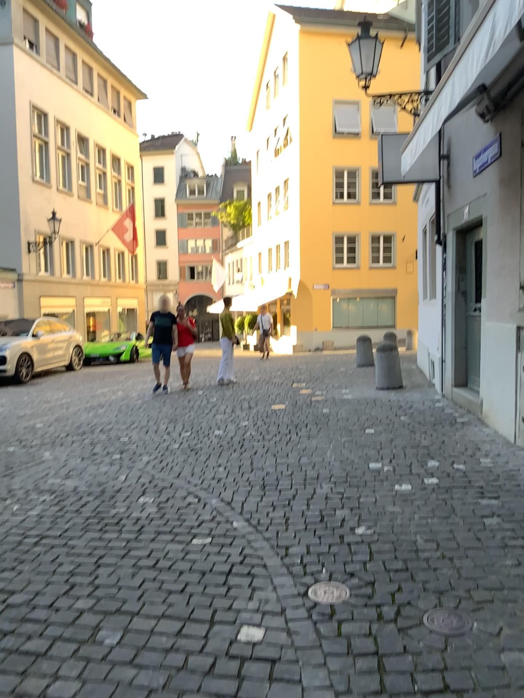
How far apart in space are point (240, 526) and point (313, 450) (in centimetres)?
171

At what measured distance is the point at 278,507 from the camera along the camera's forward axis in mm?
3627

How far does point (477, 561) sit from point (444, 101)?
277 centimetres

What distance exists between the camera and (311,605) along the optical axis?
245 centimetres

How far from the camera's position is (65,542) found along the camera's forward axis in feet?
10.2

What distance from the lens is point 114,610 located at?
2.40m

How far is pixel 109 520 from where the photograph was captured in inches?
135

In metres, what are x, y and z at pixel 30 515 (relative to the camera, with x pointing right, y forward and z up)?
(-1.40, 3.52, -1.05)

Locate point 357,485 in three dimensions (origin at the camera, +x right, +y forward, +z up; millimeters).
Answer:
(659, 3965, -982)

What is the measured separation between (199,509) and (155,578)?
928 mm

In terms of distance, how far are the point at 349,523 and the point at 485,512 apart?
0.78 m

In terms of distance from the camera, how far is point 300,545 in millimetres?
3061

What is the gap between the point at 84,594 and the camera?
2.53 metres

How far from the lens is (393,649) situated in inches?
83.4

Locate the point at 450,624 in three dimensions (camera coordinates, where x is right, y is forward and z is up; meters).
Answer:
(0.73, 2.24, -1.09)

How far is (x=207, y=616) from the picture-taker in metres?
2.37
